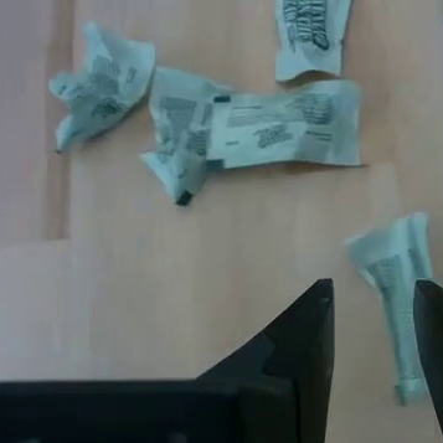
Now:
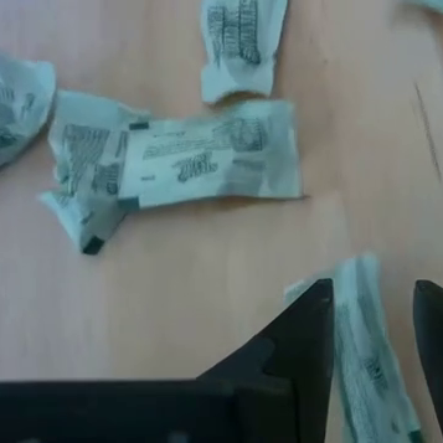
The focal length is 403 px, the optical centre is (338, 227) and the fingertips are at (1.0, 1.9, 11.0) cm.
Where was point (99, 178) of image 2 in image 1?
[191, 141]
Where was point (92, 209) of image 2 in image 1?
[186, 167]
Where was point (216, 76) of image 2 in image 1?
[291, 58]
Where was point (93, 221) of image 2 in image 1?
[186, 177]
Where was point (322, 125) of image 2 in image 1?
[380, 104]
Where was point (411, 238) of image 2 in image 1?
out of view
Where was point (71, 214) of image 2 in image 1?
[169, 170]
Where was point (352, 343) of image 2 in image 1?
[403, 289]
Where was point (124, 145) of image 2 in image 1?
[209, 115]
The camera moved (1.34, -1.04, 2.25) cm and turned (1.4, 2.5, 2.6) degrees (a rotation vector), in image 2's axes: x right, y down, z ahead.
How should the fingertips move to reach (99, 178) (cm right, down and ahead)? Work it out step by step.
In image 1: (191, 141)
Lens distortion: small
Without the rotation = (191, 141) rotated by (-1.4, -2.5, -2.6) degrees = (168, 157)
Parallax in x = 168 − 99 = 69 px
Pixels from centre = 168 − 338 = -170 px
Depth = (focal length × move right − pixels from centre × move ahead) / parallax = (403 × 1.34 − (-170) × 2.25) / 69 = (540.02 − (-382.5)) / 69 = 922.52 / 69 = 13.4 cm
Right of the camera = (x − centre x) × depth / focal length = (99 − 338) × 13.4 / 403 = -7.9 cm
Down from the camera = (y − centre y) × depth / focal length = (178 − 227) × 13.4 / 403 = -1.6 cm
Offset = (right, down, depth) − fingertips = (-7.9, -1.6, 13.4) − (1.0, 1.9, 11.0) = (-8.9, -3.5, 2.4) cm
Between the fingers? no
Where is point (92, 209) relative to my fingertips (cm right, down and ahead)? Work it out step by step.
In image 1: (186, 167)
Lens distortion: small
Without the rotation = (186, 167) rotated by (-1.4, -2.5, -2.6) degrees = (164, 184)
Parallax in x = 164 − 92 = 72 px
Pixels from centre = 164 − 338 = -174 px
Depth = (focal length × move right − pixels from centre × move ahead) / parallax = (403 × 1.34 − (-174) × 2.25) / 72 = (540.02 − (-391.5)) / 72 = 931.52 / 72 = 12.9 cm
Right of the camera = (x − centre x) × depth / focal length = (92 − 338) × 12.9 / 403 = -7.9 cm
Down from the camera = (y − centre y) × depth / focal length = (209 − 227) × 12.9 / 403 = -0.6 cm
Offset = (right, down, depth) − fingertips = (-7.9, -0.6, 12.9) − (1.0, 1.9, 11.0) = (-8.9, -2.5, 1.9) cm
Between the fingers? no
